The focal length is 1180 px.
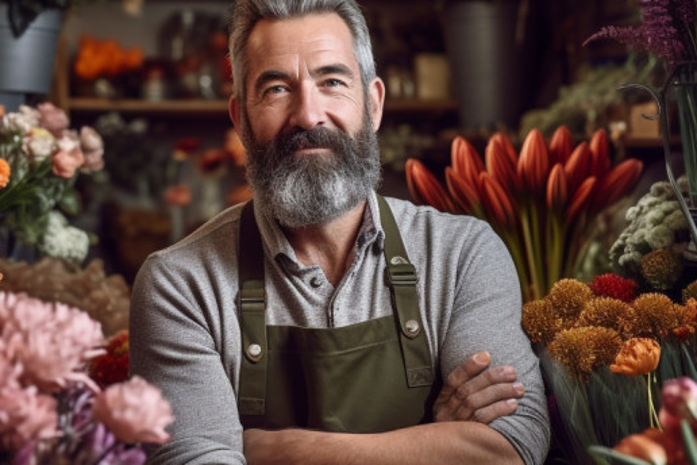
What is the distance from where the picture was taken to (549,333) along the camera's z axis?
164cm

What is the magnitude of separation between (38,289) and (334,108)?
0.80 metres

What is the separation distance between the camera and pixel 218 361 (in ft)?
5.31

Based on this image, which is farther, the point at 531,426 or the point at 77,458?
the point at 531,426

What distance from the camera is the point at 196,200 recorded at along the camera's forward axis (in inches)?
193

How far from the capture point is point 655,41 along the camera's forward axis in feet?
5.29

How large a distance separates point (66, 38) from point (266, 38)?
3.16 m

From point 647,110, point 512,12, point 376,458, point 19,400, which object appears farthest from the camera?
point 512,12

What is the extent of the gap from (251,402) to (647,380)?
60 centimetres

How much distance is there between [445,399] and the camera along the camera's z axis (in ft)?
5.32

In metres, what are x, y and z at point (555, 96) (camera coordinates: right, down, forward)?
(0.72, -0.47, 4.13)

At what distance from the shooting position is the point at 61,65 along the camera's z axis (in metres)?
4.58

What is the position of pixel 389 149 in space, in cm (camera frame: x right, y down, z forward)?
(14, -29, 415)

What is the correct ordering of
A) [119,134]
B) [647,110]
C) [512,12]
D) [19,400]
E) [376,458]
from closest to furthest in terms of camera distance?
[19,400] → [376,458] → [647,110] → [512,12] → [119,134]

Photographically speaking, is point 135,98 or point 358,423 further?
point 135,98

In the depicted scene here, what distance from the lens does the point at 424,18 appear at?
4.65m

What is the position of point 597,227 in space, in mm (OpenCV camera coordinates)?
(499, -9, 2383)

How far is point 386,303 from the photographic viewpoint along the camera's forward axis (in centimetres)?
170

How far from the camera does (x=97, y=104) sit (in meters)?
4.61

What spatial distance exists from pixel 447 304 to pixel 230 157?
10.6ft

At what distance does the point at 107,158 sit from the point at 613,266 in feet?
9.90

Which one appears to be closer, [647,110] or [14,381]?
[14,381]

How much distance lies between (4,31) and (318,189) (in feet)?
3.79
